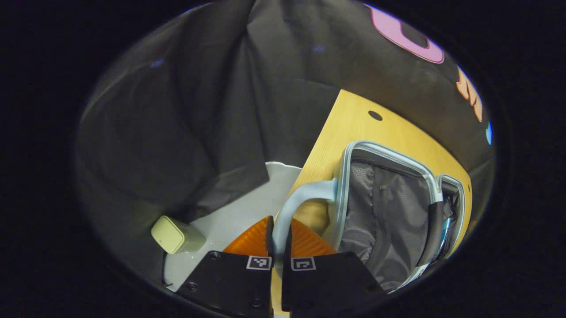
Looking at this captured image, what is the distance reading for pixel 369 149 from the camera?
0.641ft

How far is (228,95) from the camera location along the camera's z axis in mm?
453

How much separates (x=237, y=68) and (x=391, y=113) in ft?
2.022

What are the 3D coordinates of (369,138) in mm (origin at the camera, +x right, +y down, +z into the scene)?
(223, -67, 305)

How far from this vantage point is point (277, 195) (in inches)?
35.55

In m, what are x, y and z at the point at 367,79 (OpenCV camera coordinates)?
(0.296, -0.324, 0.343)

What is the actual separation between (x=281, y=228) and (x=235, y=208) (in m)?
0.842

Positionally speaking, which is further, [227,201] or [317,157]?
[227,201]

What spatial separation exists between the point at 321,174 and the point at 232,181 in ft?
2.108

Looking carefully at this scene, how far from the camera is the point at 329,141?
290 millimetres

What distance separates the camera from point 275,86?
0.519m

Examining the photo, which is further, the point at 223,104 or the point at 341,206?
the point at 223,104

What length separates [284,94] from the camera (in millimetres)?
544

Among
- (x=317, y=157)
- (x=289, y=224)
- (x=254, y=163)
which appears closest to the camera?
(x=289, y=224)

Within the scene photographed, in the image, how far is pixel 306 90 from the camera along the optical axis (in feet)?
1.634

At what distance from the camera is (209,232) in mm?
732

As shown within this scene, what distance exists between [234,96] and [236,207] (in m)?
0.741

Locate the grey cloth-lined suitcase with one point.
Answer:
(384, 212)
